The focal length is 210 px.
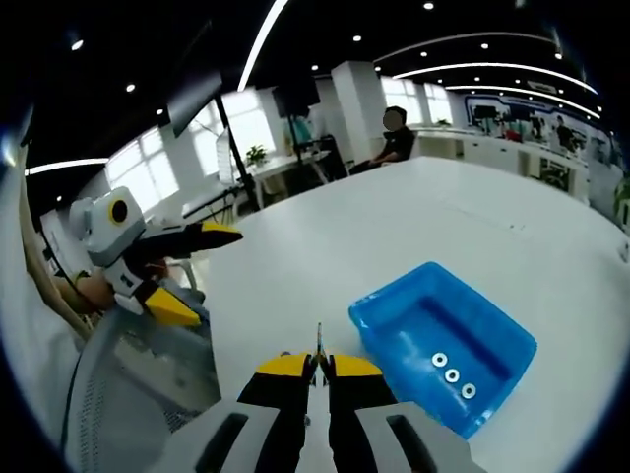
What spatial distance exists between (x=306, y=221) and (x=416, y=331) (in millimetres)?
407

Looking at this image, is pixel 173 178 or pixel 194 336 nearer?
pixel 194 336

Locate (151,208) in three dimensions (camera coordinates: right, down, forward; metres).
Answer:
(-3.316, -0.863, 3.090)

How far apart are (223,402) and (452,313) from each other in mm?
243

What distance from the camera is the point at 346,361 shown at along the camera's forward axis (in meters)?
0.092

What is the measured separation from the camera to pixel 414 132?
1635 mm

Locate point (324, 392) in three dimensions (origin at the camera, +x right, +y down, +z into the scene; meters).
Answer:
(0.007, 0.143, 0.177)

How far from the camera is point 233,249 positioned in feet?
1.696

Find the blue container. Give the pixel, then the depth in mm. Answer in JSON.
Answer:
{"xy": [445, 340], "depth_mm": 183}

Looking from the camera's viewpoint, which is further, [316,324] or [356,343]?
[316,324]

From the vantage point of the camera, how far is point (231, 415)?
0.152 ft

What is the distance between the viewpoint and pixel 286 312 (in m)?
0.289

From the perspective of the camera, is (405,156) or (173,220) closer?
(405,156)

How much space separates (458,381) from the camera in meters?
0.138

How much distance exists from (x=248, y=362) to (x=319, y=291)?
0.148 m

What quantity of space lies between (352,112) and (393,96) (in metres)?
1.754

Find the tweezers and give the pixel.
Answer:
[318,340]

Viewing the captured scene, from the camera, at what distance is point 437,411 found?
0.123 m

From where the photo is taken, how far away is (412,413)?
0.152 feet
